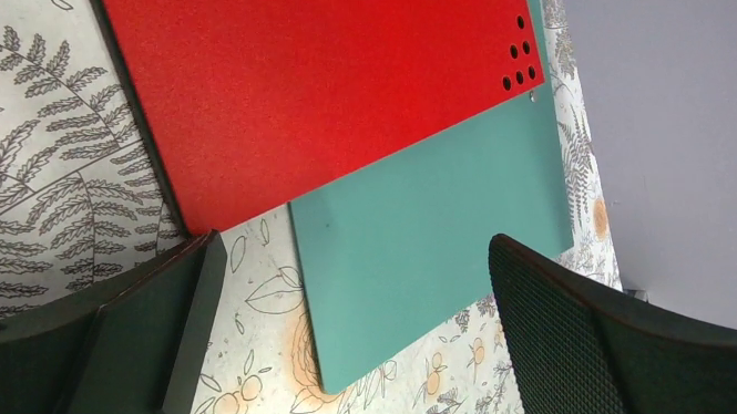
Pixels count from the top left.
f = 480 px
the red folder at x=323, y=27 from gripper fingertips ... 84 millimeters.
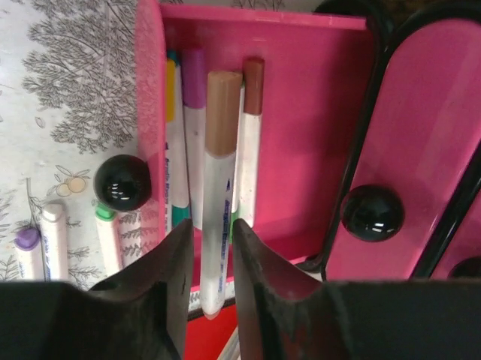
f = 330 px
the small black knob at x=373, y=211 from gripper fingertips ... 80 millimeters.
